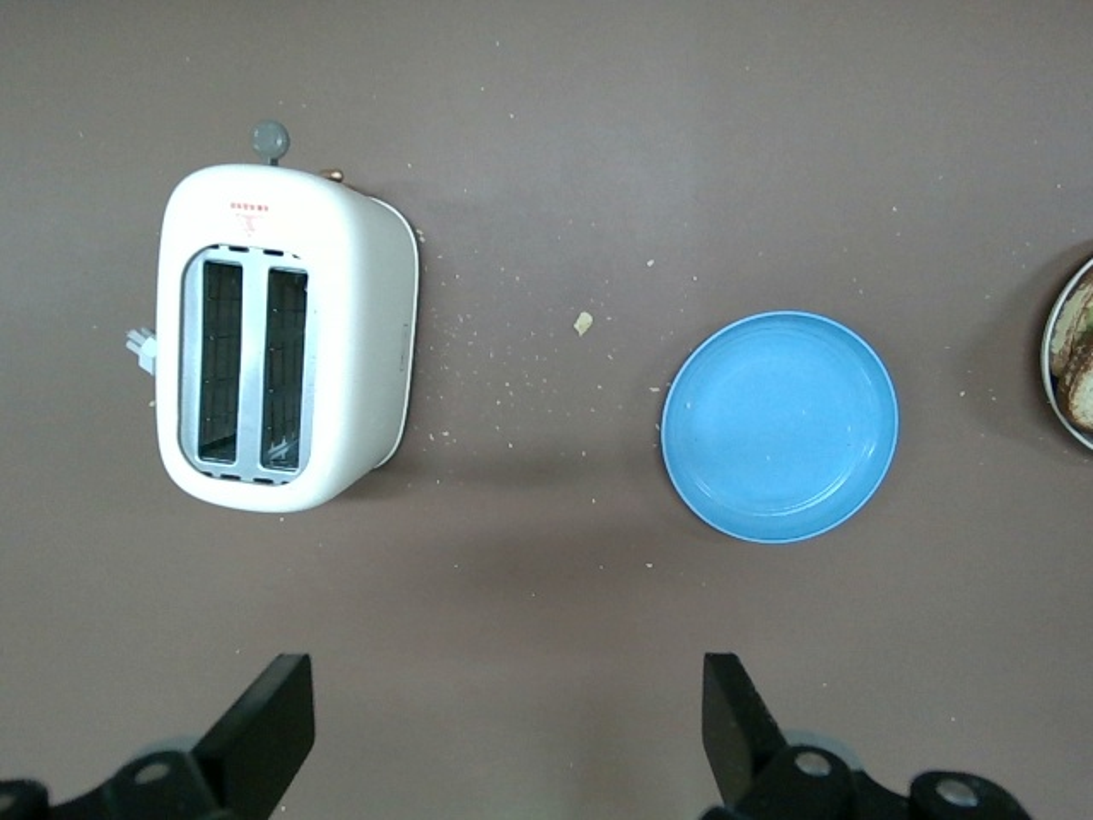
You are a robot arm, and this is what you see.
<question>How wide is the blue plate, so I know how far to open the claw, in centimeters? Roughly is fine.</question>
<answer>20 cm</answer>
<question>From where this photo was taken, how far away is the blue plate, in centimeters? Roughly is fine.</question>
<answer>57 cm</answer>
